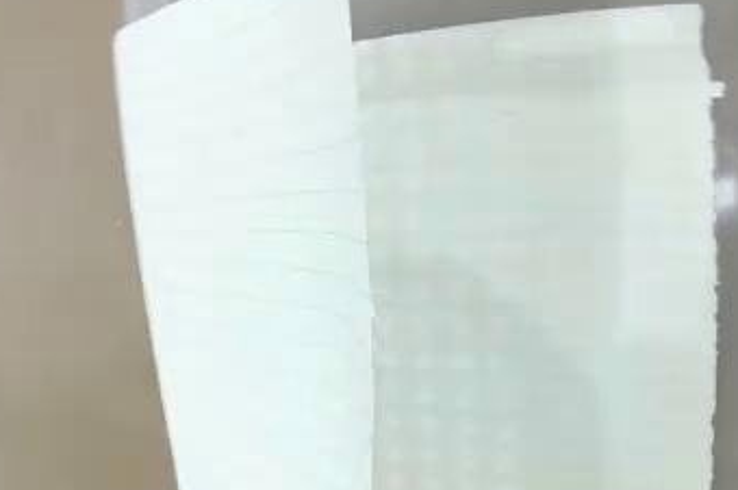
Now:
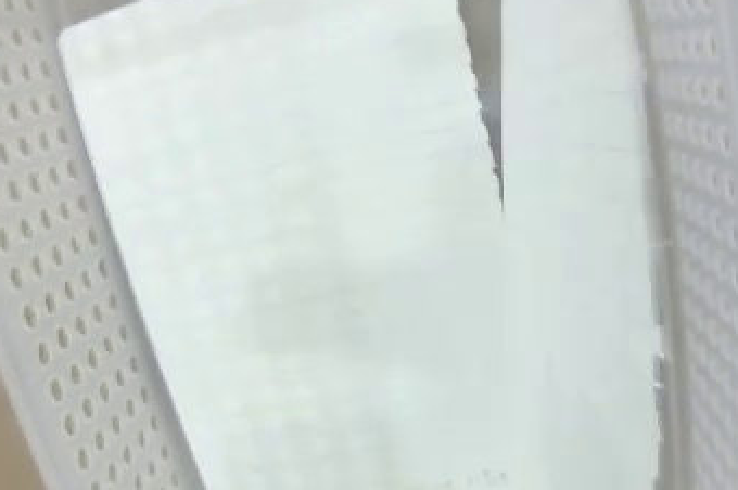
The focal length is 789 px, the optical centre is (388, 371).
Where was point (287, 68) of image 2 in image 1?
[522, 138]
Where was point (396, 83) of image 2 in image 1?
[629, 178]
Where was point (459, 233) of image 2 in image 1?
[661, 347]
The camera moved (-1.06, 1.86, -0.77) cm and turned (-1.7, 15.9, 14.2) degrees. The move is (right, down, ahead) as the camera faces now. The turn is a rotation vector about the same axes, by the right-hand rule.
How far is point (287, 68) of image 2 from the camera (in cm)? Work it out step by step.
In image 1: (522, 138)
Lens distortion: too large to triangulate
Depth ≈ 23.8 cm
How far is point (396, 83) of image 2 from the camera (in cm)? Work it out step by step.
In image 1: (629, 178)
Lens distortion: too large to triangulate
Depth ≈ 23.7 cm
